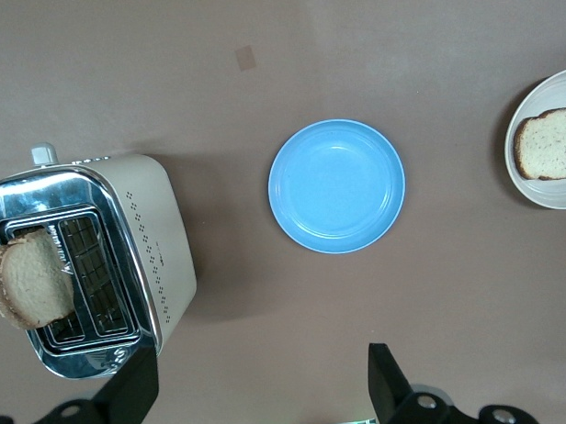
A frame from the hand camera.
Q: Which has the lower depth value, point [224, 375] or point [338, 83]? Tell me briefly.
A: point [338, 83]
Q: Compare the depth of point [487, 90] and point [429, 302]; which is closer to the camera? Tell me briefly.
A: Point [487, 90] sits closer.
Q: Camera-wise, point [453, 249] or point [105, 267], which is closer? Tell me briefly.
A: Point [105, 267], it seems.
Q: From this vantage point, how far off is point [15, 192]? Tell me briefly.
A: Depth: 37.0 cm.
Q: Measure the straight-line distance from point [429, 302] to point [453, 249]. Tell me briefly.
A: Straight line: 9.8 cm.
